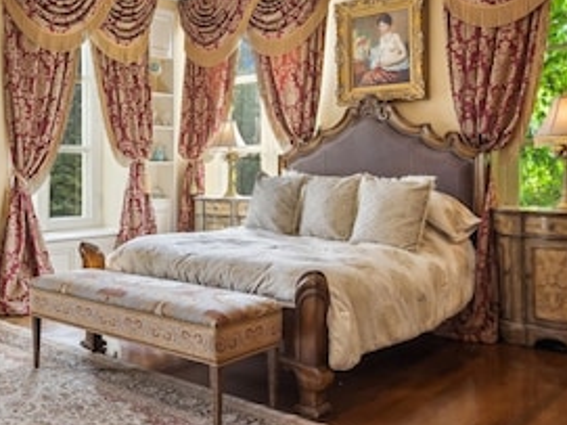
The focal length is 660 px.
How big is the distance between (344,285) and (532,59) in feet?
7.46

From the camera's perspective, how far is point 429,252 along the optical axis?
163 inches

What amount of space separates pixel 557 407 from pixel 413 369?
2.51ft

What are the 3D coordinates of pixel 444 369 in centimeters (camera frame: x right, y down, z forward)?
(86, 86, 389)

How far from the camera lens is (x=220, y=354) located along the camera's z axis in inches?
108

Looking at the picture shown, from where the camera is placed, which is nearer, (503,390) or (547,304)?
(503,390)

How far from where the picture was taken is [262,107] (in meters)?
5.97

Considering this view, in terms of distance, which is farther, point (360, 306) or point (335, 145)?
point (335, 145)

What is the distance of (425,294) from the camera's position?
148 inches

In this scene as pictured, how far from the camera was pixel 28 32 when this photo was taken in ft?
15.7

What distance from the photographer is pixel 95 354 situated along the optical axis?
3742 mm

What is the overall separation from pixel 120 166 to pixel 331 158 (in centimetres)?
193

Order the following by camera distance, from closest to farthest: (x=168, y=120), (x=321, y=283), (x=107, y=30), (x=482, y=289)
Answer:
(x=321, y=283) < (x=482, y=289) < (x=107, y=30) < (x=168, y=120)

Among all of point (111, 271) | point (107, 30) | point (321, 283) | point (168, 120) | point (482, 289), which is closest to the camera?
point (321, 283)

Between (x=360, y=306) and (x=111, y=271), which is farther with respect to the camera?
(x=111, y=271)

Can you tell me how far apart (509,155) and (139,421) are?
3207 millimetres

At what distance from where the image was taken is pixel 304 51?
549 cm

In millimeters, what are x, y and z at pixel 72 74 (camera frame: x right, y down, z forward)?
(-1731, -1134, 5136)

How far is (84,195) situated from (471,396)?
3.76m

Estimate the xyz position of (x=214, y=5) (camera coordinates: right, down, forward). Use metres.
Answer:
(-0.65, -1.93, 6.01)

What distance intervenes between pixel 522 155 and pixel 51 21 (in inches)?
142

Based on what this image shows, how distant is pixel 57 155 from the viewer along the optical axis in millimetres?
5459

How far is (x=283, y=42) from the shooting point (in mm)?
5537
